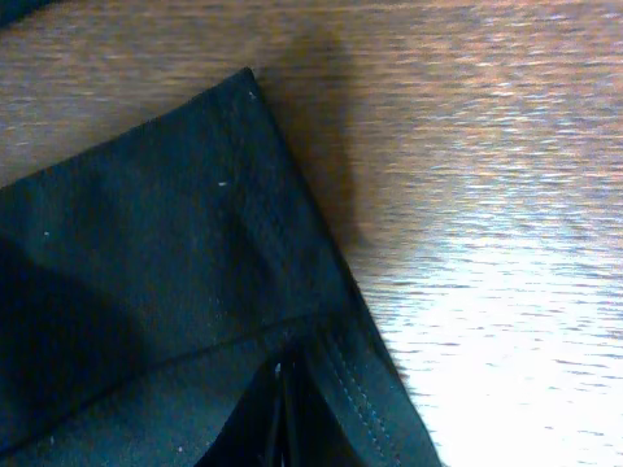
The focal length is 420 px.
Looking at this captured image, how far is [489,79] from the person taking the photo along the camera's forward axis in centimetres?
7.8

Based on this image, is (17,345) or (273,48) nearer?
(273,48)

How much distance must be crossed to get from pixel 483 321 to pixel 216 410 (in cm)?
6.4

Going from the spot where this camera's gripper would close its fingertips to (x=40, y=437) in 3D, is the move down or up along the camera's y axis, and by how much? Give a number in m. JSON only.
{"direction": "down", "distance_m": 0.019}

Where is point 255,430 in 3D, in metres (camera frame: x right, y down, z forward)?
(-0.009, 0.030, 0.063)

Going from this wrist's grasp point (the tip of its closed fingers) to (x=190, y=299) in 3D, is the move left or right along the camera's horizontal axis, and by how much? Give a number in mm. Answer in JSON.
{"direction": "left", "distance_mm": 20}

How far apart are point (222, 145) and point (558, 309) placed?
7.6 centimetres

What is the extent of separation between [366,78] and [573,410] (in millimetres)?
84

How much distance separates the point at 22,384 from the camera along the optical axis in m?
0.101

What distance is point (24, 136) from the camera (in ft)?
0.279

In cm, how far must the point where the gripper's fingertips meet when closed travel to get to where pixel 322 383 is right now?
1.0

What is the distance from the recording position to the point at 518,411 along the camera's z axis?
96 mm

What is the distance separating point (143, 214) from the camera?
3.49 inches

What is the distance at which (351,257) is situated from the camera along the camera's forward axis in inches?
3.49

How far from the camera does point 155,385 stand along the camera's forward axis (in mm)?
100

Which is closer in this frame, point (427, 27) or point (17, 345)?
point (427, 27)

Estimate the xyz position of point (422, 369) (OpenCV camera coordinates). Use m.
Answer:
(0.024, 0.030, 0.095)

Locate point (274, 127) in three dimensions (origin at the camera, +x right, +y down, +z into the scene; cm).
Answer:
(-0.7, -2.1, 8.2)

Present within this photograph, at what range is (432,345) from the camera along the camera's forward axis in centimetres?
9.3

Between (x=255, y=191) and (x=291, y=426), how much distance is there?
44 millimetres

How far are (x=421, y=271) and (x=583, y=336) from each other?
36 millimetres

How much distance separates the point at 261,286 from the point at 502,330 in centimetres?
5.2

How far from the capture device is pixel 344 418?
99mm

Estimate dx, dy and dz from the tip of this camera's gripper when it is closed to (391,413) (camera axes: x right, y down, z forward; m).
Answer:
(0.025, 0.007, 0.003)
